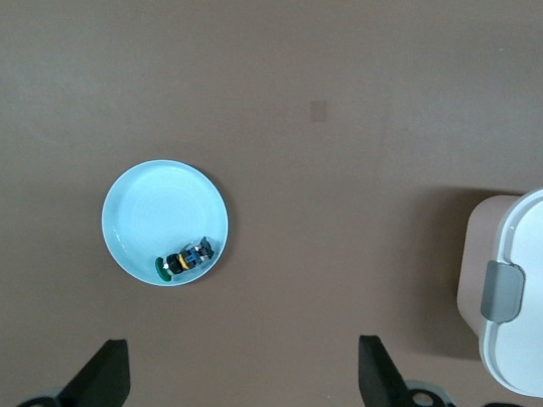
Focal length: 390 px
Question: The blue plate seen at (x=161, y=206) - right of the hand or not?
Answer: no

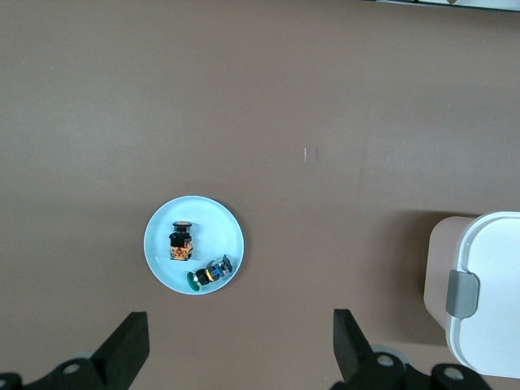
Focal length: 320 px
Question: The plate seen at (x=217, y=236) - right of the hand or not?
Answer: no

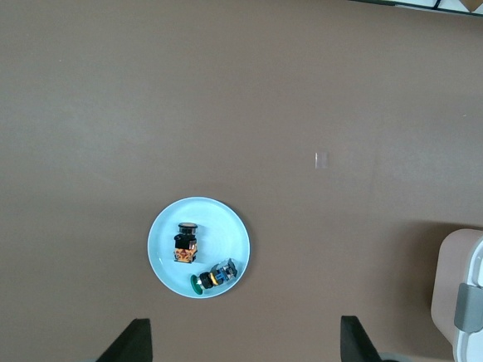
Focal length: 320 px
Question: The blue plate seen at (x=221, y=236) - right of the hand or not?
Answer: no

